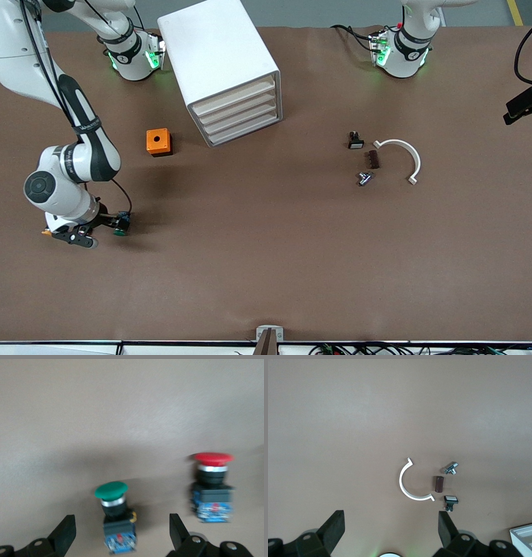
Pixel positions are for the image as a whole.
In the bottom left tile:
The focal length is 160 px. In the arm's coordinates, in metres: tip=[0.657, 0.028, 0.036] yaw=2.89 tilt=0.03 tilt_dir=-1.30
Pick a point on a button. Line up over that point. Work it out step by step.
Button: pixel (116, 519)
Going straight down, the gripper lands at: (123, 511)
Error right in the image: about -0.007 m
Error up in the image: about -0.008 m
Image right, in the arm's axes = (cos(yaw), sin(yaw)) = (cos(2.89), sin(2.89)) = (-0.969, 0.249)
Image up, in the arm's axes = (-sin(yaw), cos(yaw)) = (-0.249, -0.969)
Move = error right * image right + error up * image up = -0.007 * (-0.969, 0.249) + (-0.008) * (-0.249, -0.969) = (0.009, 0.006) m
New position = tip + move = (0.657, 0.028) + (0.009, 0.006) = (0.666, 0.034) m
Distance to move = sqrt(0.009^2 + 0.006^2) = 0.011 m
Lined up to begin with (within 0.02 m)? 0.011 < 0.02, so yes
